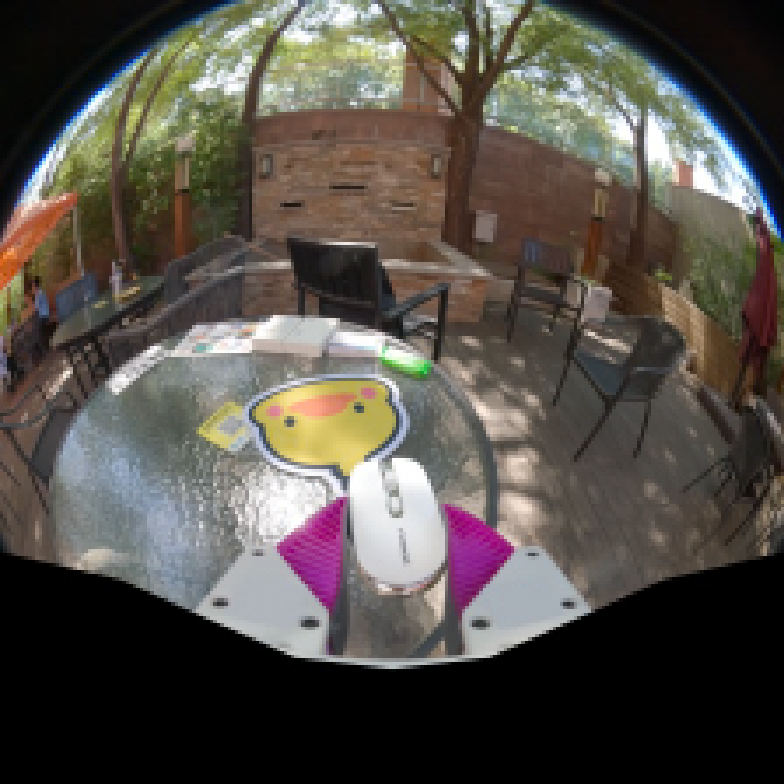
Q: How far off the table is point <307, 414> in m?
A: About 0.000 meters.
